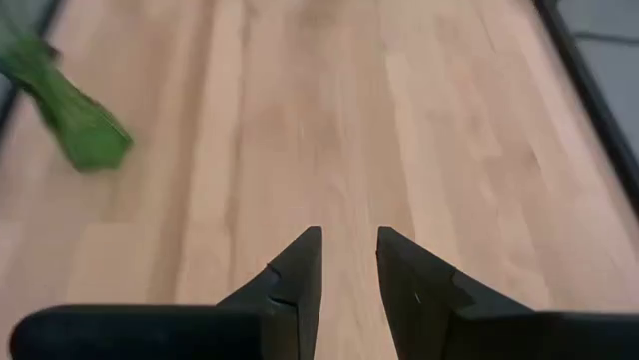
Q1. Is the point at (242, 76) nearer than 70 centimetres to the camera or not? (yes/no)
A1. Yes

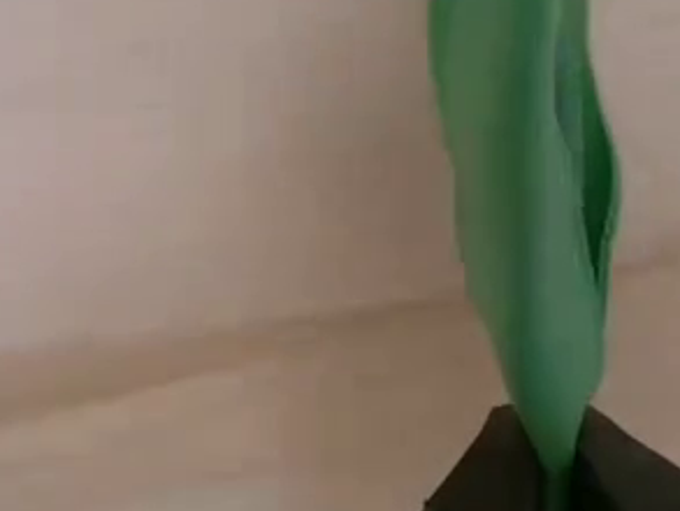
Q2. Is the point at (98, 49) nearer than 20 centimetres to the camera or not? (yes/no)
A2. Yes

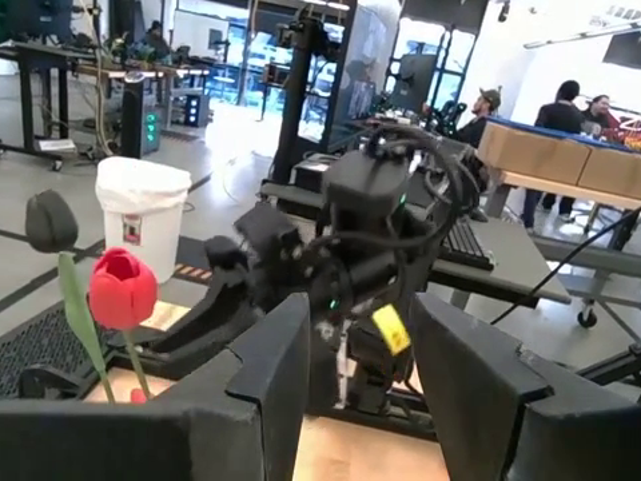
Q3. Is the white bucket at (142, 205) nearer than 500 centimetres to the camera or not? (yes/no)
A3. Yes

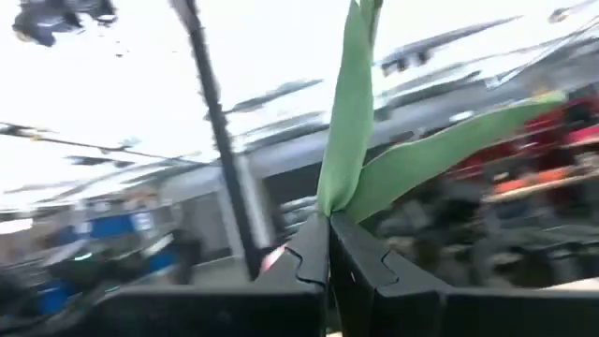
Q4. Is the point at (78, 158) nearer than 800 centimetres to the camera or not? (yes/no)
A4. Yes

